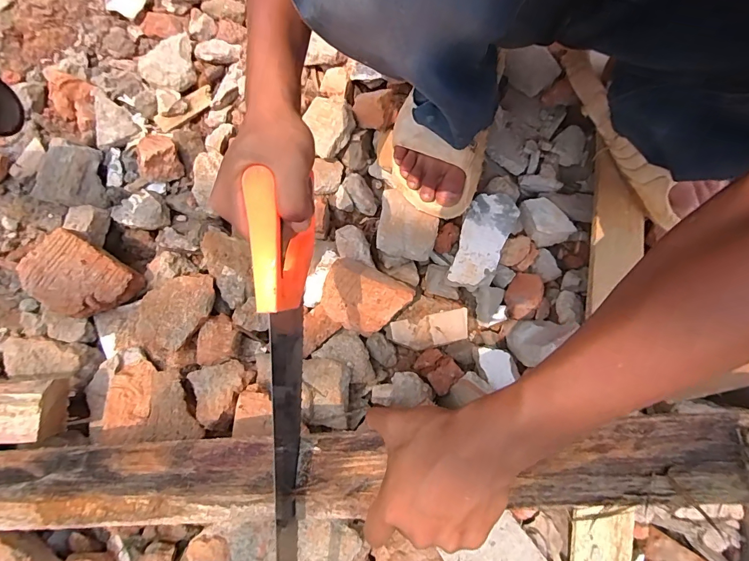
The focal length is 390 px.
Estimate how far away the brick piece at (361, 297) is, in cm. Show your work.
Edges: (331, 265), (408, 305)
Actual size ≈ 10.3 cm
Apparent size = √((408 - 331)² + (305 - 265)²) = 87 px
Depth = focal length × actual size / apparent size = 390 × 10.3 / 87 = 46.2 cm
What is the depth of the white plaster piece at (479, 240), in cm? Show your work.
Edges: (502, 193), (460, 286)
Actual size ≈ 13.5 cm
Apparent size = √((502 - 460)² + (286 - 193)²) = 102 px
Depth = focal length × actual size / apparent size = 390 × 13.5 / 102 = 51.6 cm
